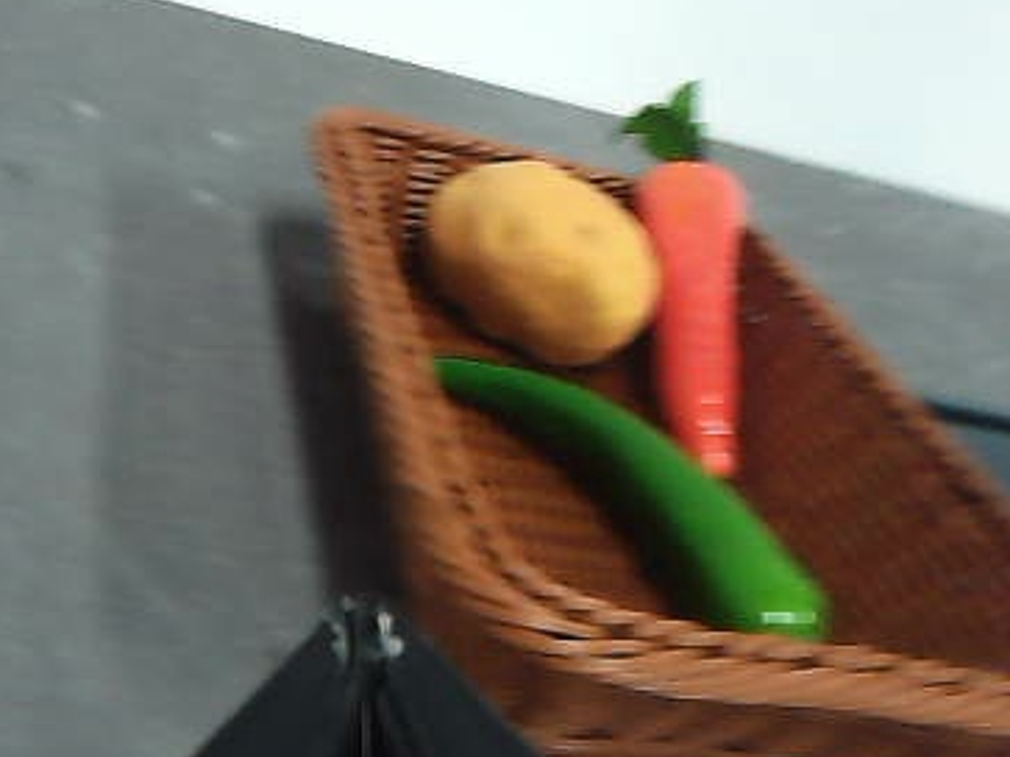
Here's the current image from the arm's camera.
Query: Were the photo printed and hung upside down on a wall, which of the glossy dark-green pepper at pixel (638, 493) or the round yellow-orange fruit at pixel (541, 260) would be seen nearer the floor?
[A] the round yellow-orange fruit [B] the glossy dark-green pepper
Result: [A] the round yellow-orange fruit
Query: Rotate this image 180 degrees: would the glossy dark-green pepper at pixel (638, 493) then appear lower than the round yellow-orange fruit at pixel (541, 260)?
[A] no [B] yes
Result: [A] no
